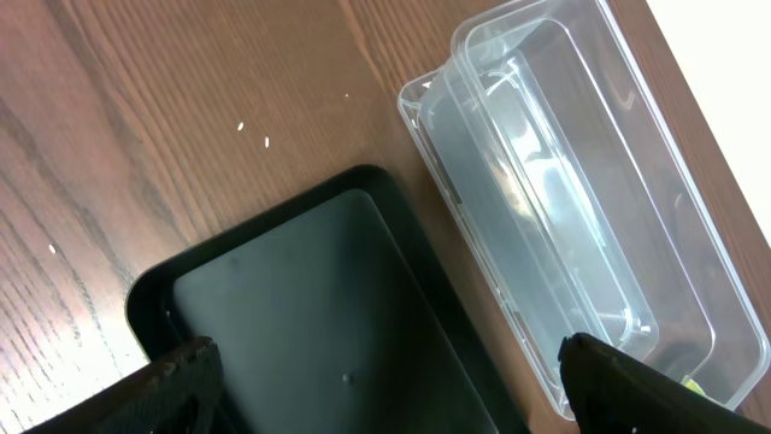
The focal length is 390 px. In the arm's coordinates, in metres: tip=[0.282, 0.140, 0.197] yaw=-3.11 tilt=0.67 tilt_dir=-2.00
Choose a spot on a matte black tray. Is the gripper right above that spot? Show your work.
Matte black tray: at (315, 289)
Where the gripper would land: (294, 298)
Error right in the image ≈ 0.015 m
Error up in the image ≈ 0.006 m
Image right, in the arm's axes = (cos(yaw), sin(yaw)) = (cos(-3.11), sin(-3.11)) = (-1.000, -0.032)
Image up, in the arm's axes = (-sin(yaw), cos(yaw)) = (0.032, -1.000)
Move = error right × image right + error up × image up = 0.015 × (-1.000, -0.032) + 0.006 × (0.032, -1.000) = (-0.015, -0.006) m
Goal = tip + move = (0.282, 0.140) + (-0.015, -0.006) = (0.267, 0.134) m
Distance to move = √((-0.015)² + (-0.006)²) = 0.016 m
Lined up (within 0.02 m)? 0.016 < 0.02, so yes
